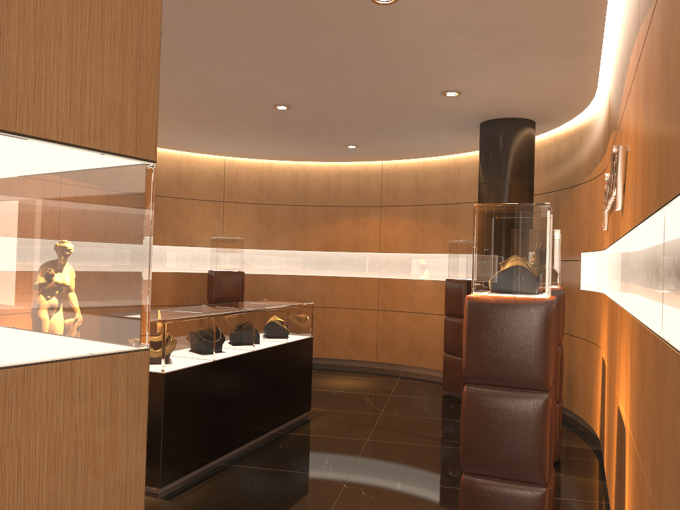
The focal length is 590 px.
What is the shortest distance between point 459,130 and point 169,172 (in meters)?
4.50

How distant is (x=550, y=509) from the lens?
305 cm

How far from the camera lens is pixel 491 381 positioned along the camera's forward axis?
315 cm

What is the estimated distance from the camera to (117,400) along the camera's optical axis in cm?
120

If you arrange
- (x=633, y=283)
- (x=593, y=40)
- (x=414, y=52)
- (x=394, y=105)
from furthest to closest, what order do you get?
(x=394, y=105)
(x=414, y=52)
(x=593, y=40)
(x=633, y=283)

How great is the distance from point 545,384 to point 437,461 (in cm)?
222

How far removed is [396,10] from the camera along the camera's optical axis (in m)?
3.84

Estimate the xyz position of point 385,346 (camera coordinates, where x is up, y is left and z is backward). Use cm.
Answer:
(-145, -72, -936)

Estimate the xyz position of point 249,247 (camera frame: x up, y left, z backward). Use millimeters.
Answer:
(125, 1478, -9605)

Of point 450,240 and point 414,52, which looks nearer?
point 414,52

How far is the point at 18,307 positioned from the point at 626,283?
2907mm

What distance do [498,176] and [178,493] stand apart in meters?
4.49

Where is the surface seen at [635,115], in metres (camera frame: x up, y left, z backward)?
(0.65, -1.38, -2.76)

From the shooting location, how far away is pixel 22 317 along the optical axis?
1.04 metres

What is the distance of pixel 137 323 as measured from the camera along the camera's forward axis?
125 cm

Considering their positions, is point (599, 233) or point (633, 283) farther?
point (599, 233)

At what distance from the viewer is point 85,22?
1.13 meters

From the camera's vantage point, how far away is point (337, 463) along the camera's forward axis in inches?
191

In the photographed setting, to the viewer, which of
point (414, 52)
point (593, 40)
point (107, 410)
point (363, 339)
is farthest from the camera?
point (363, 339)

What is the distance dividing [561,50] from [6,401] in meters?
4.49

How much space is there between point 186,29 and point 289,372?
330 cm

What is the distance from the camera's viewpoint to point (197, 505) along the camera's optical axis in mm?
3947

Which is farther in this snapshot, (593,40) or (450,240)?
(450,240)
